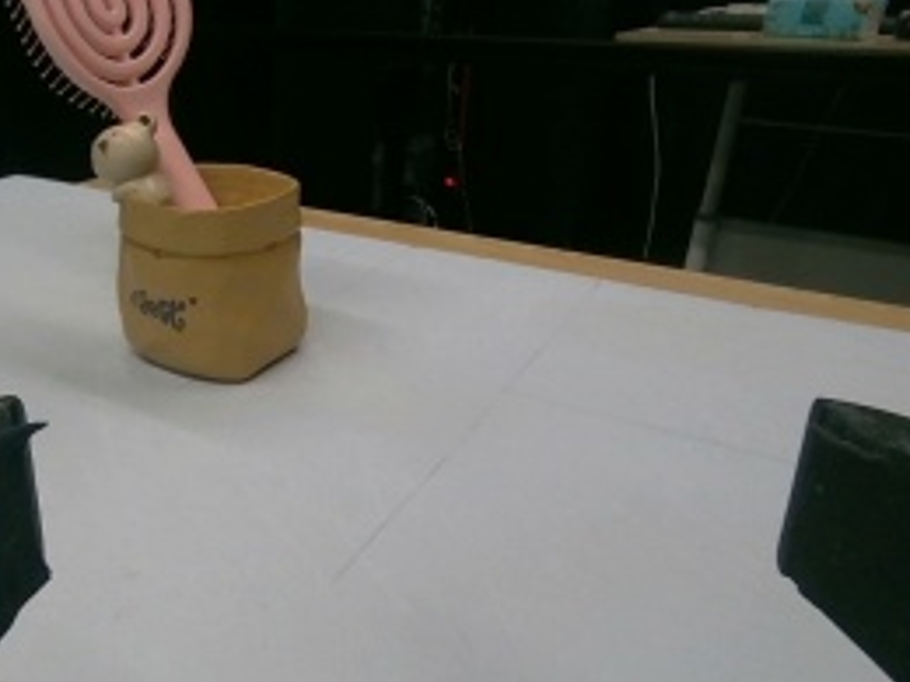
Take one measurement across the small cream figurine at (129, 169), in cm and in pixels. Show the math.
Physical size ~ 2.8 cm
Opposite edges: (120, 125), (135, 197)
Apparent size = sqrt((135 - 120)**2 + (197 - 125)**2) = 74 px
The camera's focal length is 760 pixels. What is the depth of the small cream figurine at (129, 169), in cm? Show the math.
Depth = focal length * physical size / apparent size = 760 * 2.8 / 74 = 28.8 cm
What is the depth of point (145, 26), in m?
0.300
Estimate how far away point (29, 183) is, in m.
0.632
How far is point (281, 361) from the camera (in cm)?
34.5
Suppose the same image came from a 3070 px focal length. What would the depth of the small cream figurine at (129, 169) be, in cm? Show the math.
Depth = focal length * physical size / apparent size = 3070 * 2.8 / 74 = 116.2 cm
